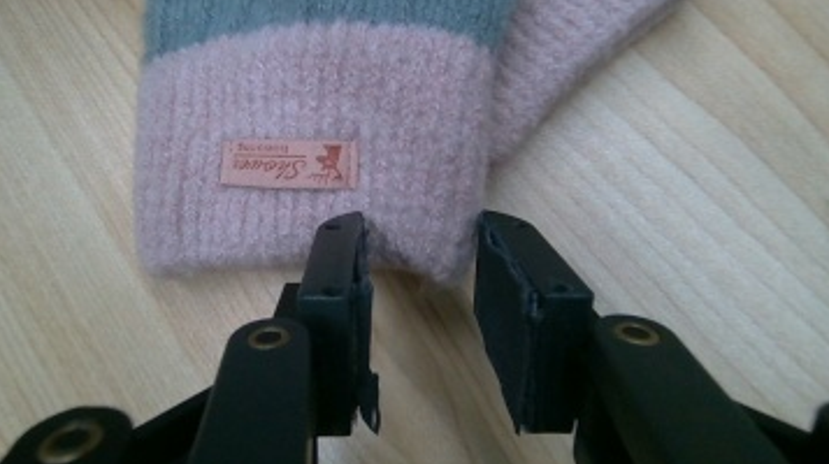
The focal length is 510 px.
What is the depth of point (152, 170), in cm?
11.8
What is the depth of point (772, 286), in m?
0.112
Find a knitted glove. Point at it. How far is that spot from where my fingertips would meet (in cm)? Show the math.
Where the fingertips would meet: pixel (417, 247), depth ~ 11.2 cm
Knitted glove: pixel (321, 38), depth ~ 11.3 cm
Ahead = object depth - fingertip depth = 11.3 - 11.2 = 0.1 cm
Right of the fingertips ~ -2.1 cm
Down from the fingertips ~ -4.7 cm
Distance = sqrt(ahead**2 + right**2 + down**2) = sqrt(0.1**2 + (-2.1)**2 + (-4.7)**2) = 5.1 cm
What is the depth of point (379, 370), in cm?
11.5
